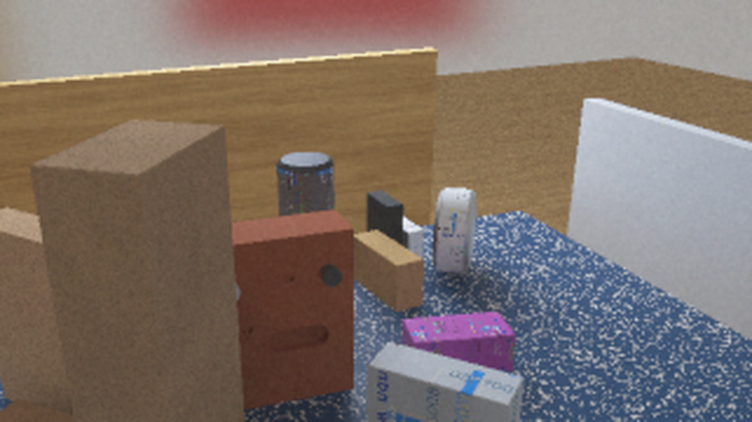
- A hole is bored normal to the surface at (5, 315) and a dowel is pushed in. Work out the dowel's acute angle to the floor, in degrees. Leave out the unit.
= 0
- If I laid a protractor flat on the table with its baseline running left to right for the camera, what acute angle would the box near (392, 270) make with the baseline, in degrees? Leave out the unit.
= 59
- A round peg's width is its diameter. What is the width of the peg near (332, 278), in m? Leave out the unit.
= 0.014
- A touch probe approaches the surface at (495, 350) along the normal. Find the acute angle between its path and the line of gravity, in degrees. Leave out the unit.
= 89
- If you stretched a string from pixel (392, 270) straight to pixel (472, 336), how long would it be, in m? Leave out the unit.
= 0.121
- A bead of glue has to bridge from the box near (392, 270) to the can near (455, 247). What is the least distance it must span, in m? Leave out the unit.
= 0.035
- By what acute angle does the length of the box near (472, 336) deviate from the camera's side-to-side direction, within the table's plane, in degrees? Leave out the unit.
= 12
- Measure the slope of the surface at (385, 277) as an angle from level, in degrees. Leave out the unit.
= 90
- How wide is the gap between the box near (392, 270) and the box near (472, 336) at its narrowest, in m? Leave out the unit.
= 0.071
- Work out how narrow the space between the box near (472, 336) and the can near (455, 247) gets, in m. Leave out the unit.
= 0.111
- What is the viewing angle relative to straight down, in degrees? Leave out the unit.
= 69
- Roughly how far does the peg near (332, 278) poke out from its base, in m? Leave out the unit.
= 0.010
